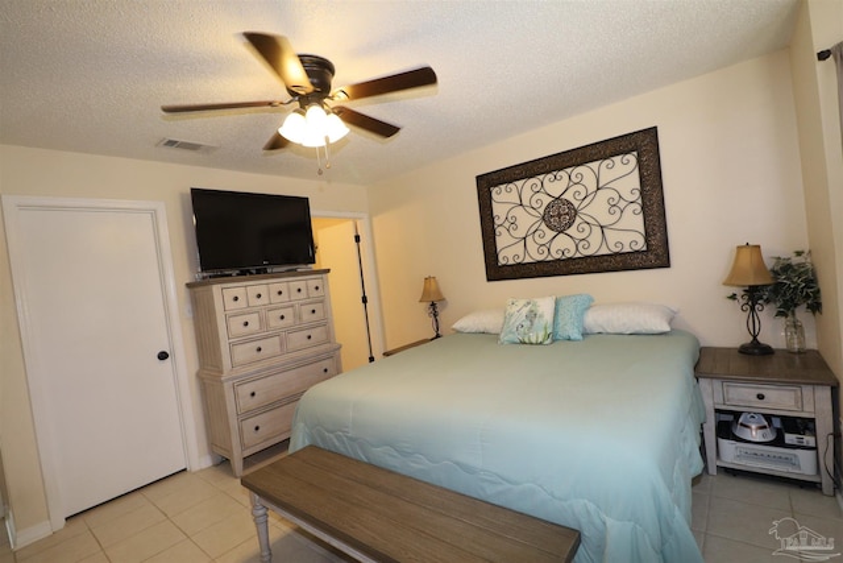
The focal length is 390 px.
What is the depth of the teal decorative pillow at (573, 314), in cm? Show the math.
Endpoints: (574, 294), (574, 340)
True size ≈ 32.7 cm
Apparent size = 340 − 294 = 46 px
Distance from the camera = focal length × true size / apparent size = 390 × 32.7 / 46 = 277.2 cm
